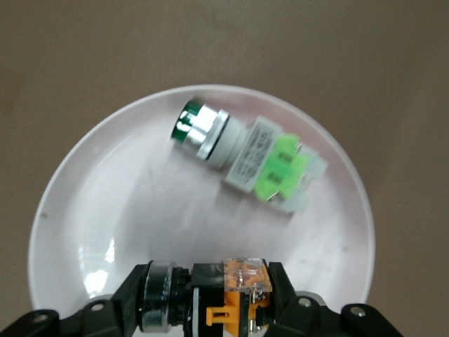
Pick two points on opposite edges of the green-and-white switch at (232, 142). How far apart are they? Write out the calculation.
Real size ≈ 7.7 cm
Edges: (180, 114), (307, 183)
Size in the image = √((307 - 180)² + (183 - 114)²) = 145 px
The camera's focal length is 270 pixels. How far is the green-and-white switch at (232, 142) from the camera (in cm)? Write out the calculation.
Distance = focal length × real size / size in the image = 270 × 7.7 / 145 = 14.3 cm
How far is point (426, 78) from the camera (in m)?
0.18
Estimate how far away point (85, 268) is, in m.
0.15
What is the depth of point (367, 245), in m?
0.16
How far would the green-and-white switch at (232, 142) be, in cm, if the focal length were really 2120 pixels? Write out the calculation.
Distance = focal length × real size / size in the image = 2120 × 7.7 / 145 = 112.6 cm
